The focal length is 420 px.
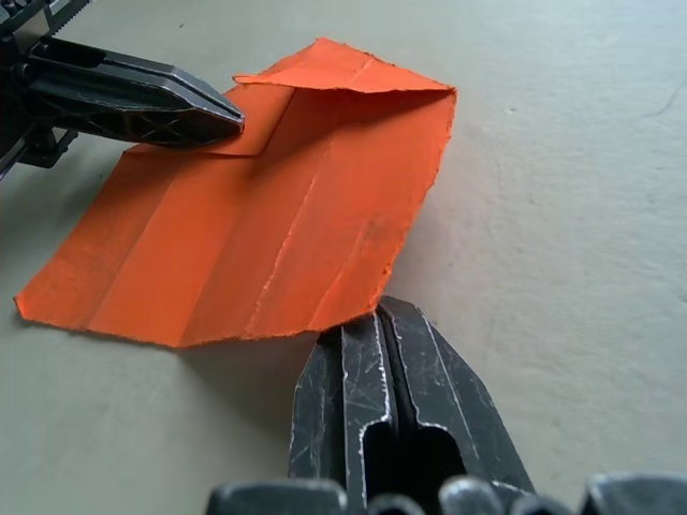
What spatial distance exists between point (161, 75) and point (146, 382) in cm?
10.5

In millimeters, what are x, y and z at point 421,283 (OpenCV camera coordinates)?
(20, 7, 109)

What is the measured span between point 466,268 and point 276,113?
9.8 cm

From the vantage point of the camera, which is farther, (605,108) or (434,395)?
(605,108)

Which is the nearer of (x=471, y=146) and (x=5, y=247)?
(x=471, y=146)

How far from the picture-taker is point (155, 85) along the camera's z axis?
0.145 meters

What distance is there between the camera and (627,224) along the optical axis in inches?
4.05

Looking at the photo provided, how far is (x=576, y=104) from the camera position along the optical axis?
12.6 centimetres

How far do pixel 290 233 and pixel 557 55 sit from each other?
109 millimetres

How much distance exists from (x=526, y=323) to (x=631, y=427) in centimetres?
2.8

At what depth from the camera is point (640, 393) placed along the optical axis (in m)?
0.083

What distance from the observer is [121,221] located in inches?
6.34

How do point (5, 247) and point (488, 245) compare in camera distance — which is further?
point (5, 247)

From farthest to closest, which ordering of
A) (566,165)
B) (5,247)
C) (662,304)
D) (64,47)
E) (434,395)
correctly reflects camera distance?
(5,247) > (64,47) > (566,165) > (662,304) > (434,395)

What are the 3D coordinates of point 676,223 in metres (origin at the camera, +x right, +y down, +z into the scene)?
(0.080, -0.007, 0.099)

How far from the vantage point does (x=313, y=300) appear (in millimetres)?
91

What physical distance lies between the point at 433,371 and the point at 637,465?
4.7 cm

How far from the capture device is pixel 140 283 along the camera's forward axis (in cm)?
14.0

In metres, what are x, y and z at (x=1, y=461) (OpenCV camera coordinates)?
(-0.100, 0.061, 0.121)

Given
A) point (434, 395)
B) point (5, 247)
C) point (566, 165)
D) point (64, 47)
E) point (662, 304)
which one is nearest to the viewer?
point (434, 395)

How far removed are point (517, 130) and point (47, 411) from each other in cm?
16.8

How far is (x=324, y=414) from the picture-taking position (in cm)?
6.3

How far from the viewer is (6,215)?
197 mm
